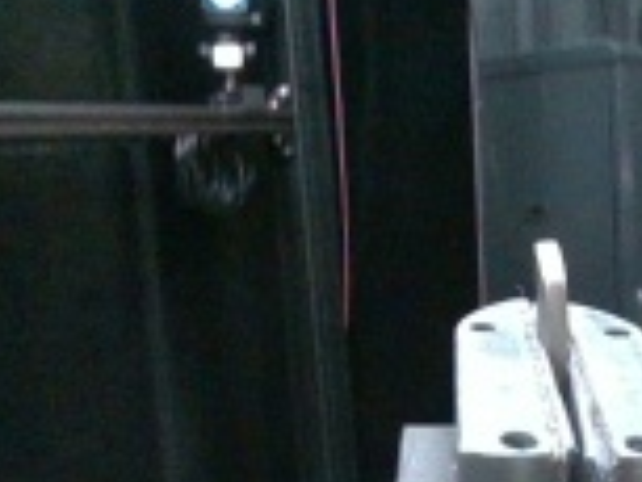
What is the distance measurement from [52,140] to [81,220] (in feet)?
0.410

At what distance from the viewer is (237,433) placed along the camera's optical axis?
1571mm

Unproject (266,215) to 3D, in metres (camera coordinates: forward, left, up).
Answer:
(1.638, 0.088, 0.041)

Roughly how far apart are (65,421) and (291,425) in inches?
17.80

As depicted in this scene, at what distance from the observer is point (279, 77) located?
1604 mm

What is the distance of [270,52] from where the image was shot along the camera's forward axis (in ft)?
5.261

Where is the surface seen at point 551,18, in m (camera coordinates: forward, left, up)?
(2.306, -0.590, 0.564)

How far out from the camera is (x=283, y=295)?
64.95 inches

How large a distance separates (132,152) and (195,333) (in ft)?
0.982

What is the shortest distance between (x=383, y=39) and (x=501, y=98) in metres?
0.238

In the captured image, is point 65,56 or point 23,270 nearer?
point 23,270

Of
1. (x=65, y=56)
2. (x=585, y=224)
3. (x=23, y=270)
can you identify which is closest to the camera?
(x=23, y=270)

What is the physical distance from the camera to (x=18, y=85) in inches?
52.35

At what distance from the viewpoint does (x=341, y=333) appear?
65.63 inches

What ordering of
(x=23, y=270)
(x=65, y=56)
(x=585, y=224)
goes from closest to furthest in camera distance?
(x=23, y=270), (x=65, y=56), (x=585, y=224)

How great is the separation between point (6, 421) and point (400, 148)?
2.523 feet

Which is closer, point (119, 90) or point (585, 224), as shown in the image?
point (119, 90)

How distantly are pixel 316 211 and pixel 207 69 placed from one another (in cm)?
29.6

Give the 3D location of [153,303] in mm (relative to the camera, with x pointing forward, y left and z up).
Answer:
(1454, 250, -100)

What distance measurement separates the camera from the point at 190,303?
1510 millimetres

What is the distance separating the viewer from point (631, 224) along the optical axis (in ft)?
5.114

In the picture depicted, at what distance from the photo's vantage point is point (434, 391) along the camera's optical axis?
64.75 inches
